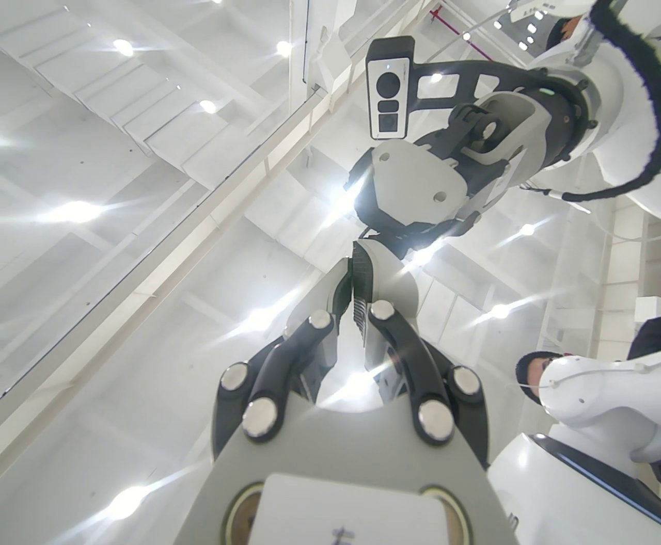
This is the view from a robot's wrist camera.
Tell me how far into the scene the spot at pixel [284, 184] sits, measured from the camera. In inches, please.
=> Approximately 204.7 in
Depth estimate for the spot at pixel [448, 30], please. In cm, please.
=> Approximately 605.5 cm
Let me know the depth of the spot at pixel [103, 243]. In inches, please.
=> Approximately 145.7 in
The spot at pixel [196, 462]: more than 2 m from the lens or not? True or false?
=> True
